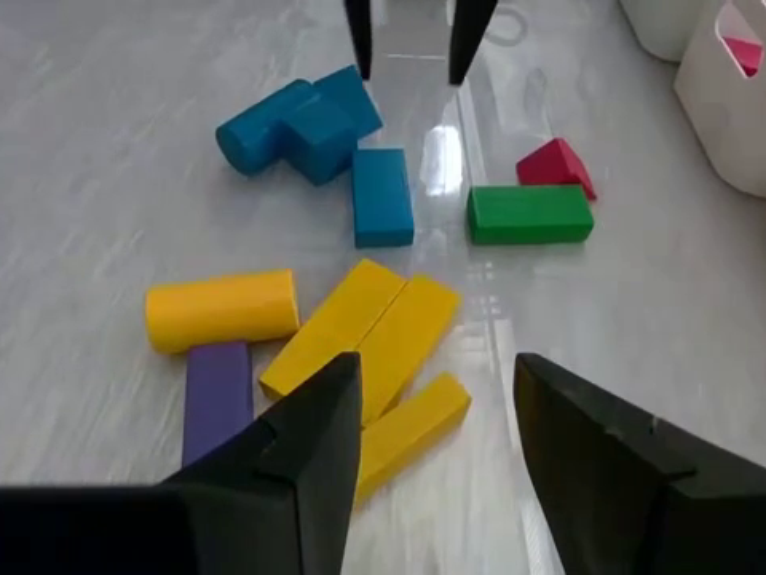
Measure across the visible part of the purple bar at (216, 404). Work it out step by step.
True span ~ 2.7 cm
Opposite edges: (184, 404), (252, 404)
Apparent span = 252 - 184 = 68 px
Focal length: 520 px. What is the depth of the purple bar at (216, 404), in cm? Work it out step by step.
Distance from the camera = focal length * true span / apparent span = 520 * 2.7 / 68 = 20.6 cm
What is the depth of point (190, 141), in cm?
31.6
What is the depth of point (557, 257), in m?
0.266
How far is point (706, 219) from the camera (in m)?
0.284
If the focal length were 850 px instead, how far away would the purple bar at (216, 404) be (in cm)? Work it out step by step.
Distance from the camera = focal length * true span / apparent span = 850 * 2.7 / 68 = 33.8 cm
